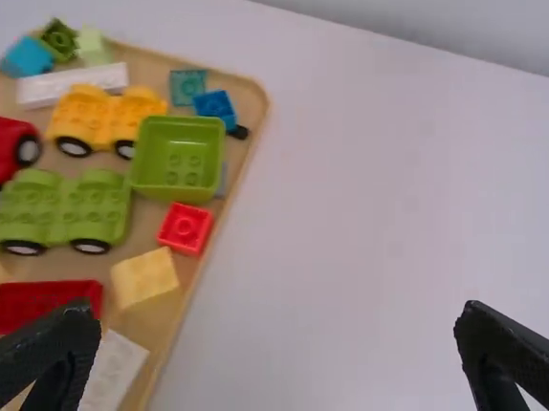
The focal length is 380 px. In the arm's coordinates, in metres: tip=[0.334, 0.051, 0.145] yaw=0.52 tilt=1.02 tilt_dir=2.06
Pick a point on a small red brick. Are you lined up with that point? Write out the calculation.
Small red brick: at (186, 227)
Spot straight below the gripper: (261, 380)
Gap right in the image ≈ -0.058 m
Gap up in the image ≈ 0.100 m
Image right, in the arm's axes = (cos(yaw), sin(yaw)) = (cos(0.52), sin(0.52)) = (0.868, 0.497)
Image up, in the arm's axes = (-sin(yaw), cos(yaw)) = (-0.497, 0.868)
Move = gap right * image right + gap up * image up = -0.058 * (0.868, 0.497) + 0.100 * (-0.497, 0.868) = (-0.100, 0.058) m
Target = tip + move = (0.334, 0.051) + (-0.100, 0.058) = (0.234, 0.109) m
Length of the move = sqrt((-0.100)^2 + 0.058^2) = 0.116 m
Lined up (within 0.02 m)? 0.116 >= 0.02, so no
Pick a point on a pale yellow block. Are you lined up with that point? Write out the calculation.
Pale yellow block: at (143, 278)
Spot straight below the gripper: (261, 380)
Gap right in the image ≈ -0.082 m
Gap up in the image ≈ 0.060 m
Image right, in the arm's axes = (cos(yaw), sin(yaw)) = (cos(0.52), sin(0.52)) = (0.868, 0.497)
Image up, in the arm's axes = (-sin(yaw), cos(yaw)) = (-0.497, 0.868)
Move = gap right * image right + gap up * image up = -0.082 * (0.868, 0.497) + 0.060 * (-0.497, 0.868) = (-0.101, 0.011) m
Target = tip + move = (0.334, 0.051) + (-0.101, 0.011) = (0.233, 0.062) m
Length of the move = sqrt((-0.101)^2 + 0.011^2) = 0.102 m
Lined up (within 0.02 m)? 0.102 >= 0.02, so no
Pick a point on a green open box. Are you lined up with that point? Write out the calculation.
Green open box: at (181, 157)
Spot straight below the gripper: (261, 380)
Gap right in the image ≈ -0.069 m
Gap up in the image ≈ 0.159 m
Image right, in the arm's axes = (cos(yaw), sin(yaw)) = (cos(0.52), sin(0.52)) = (0.868, 0.497)
Image up, in the arm's axes = (-sin(yaw), cos(yaw)) = (-0.497, 0.868)
Move = gap right * image right + gap up * image up = -0.069 * (0.868, 0.497) + 0.159 * (-0.497, 0.868) = (-0.139, 0.104) m
Target = tip + move = (0.334, 0.051) + (-0.139, 0.104) = (0.195, 0.155) m
Length of the move = sqrt((-0.139)^2 + 0.104^2) = 0.174 m
Lined up (within 0.02 m)? 0.174 >= 0.02, so no
